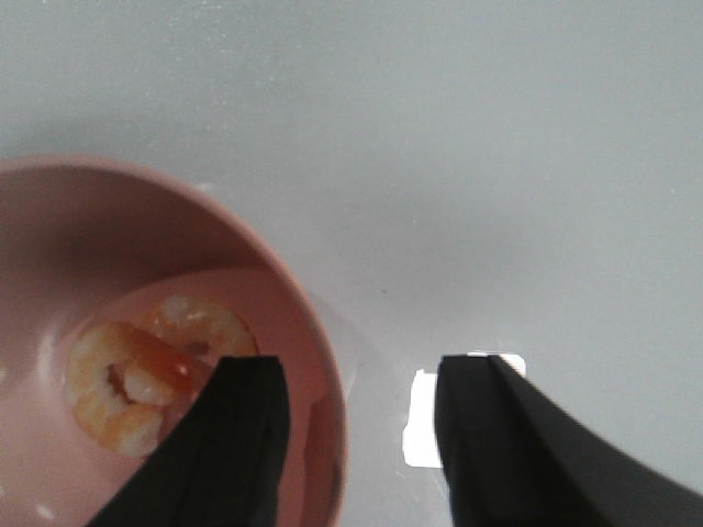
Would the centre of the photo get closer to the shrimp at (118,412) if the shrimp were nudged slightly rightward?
yes
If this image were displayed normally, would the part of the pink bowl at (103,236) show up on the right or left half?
left
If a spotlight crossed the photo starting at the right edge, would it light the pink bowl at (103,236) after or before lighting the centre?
after
